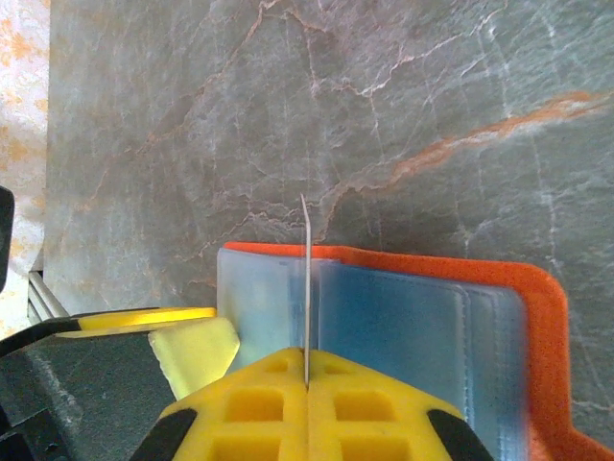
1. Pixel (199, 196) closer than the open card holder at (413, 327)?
No.
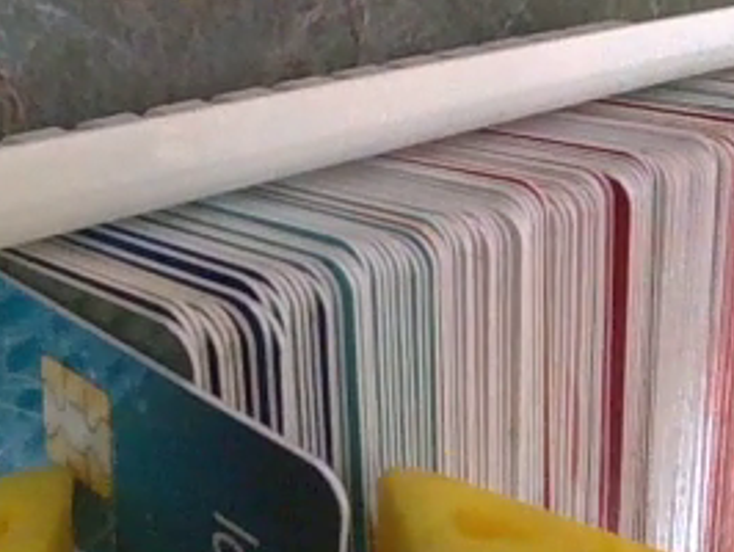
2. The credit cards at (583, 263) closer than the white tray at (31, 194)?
No.
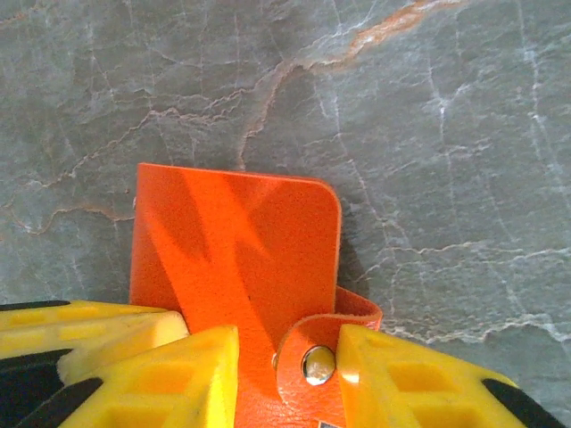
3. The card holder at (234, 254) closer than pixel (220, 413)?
No.
